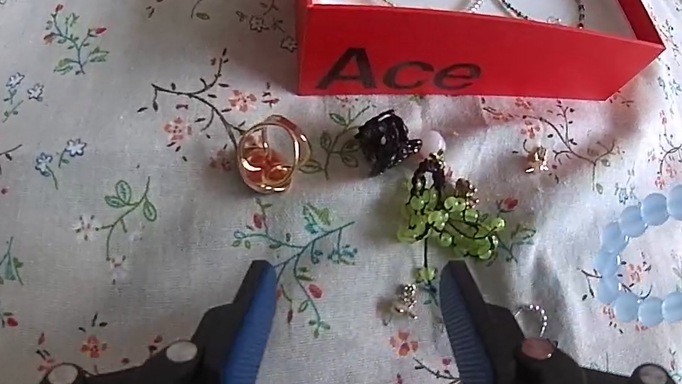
> Which side of the image would the red box near (352, 49) move toward on its way to the small gold charm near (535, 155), the left or the right?
right
> To bring the black hair clip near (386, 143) to the small gold charm, should the robot move it toward the left or the right side of the image?
right
> To get to the small gold charm, does the red box near (352, 49) need to travel up or down in the frame?
down
> For moving the black hair clip to the red box near (352, 49), state the direction in the image: up or down.
up
> Is the black hair clip too wide for gripper fingers that max out at 4 centimetres? (Y/N)
N
